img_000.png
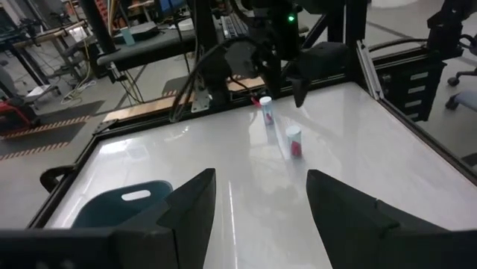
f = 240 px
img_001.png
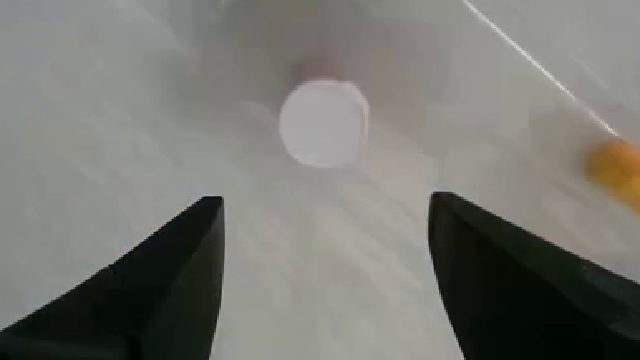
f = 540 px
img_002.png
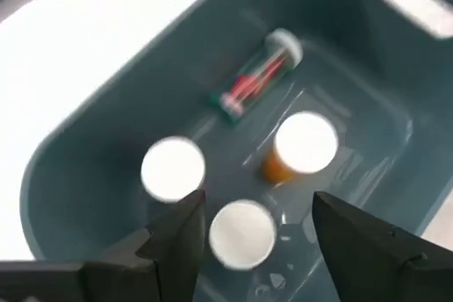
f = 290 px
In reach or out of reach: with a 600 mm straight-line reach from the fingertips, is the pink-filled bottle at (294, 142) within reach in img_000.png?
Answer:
yes
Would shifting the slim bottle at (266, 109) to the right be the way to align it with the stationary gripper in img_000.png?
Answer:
no
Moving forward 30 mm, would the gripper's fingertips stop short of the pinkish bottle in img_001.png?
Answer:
yes
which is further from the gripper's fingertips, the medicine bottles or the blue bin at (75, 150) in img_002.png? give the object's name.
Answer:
blue bin
